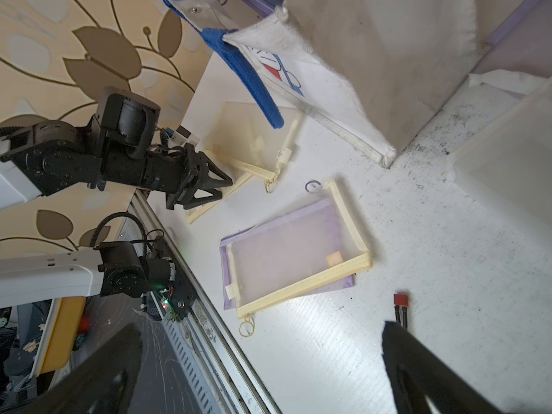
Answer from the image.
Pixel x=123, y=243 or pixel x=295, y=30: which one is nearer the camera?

pixel x=295, y=30

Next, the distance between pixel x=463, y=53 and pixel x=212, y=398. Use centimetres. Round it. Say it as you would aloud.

fifty-six centimetres

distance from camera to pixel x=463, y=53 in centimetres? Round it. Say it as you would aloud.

twenty-six centimetres

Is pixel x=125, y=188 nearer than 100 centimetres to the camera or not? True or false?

true

